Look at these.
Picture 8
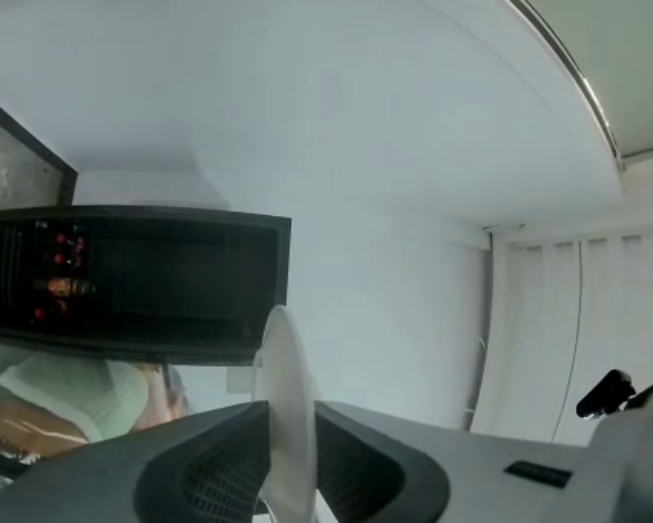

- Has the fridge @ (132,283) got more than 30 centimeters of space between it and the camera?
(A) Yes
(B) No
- (A)
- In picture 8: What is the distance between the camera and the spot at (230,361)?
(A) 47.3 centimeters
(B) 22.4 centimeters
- (A)
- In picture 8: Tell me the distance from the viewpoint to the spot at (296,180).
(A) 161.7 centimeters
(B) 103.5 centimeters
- (B)
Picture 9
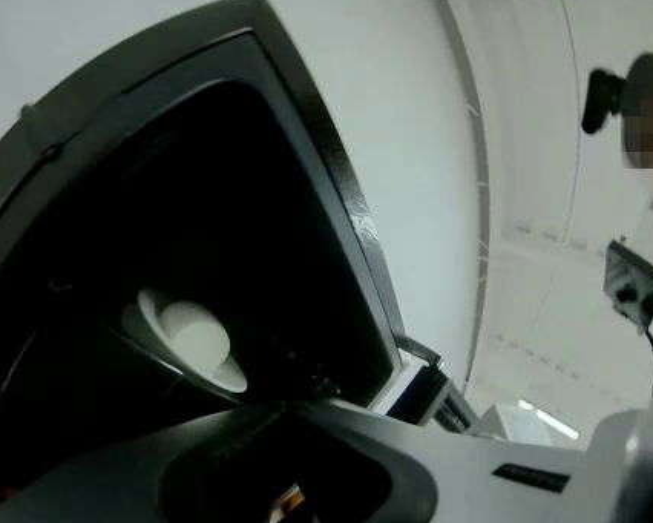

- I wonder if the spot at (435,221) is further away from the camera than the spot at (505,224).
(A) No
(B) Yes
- (A)
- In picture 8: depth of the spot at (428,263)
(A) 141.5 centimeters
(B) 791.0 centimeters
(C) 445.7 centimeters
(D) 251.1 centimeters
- (A)
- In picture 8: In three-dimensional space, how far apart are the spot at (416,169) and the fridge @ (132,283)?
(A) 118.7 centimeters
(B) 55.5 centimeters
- (A)
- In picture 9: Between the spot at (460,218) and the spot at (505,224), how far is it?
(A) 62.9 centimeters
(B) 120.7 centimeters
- (A)
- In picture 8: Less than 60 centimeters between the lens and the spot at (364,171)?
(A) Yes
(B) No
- (B)
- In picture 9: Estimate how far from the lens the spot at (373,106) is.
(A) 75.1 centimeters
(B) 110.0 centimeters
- (A)
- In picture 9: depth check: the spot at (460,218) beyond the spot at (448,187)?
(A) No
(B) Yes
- (B)
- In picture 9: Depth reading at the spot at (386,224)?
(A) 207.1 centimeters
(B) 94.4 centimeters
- (B)
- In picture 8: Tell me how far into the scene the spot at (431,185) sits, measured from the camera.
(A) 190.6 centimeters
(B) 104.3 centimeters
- (B)
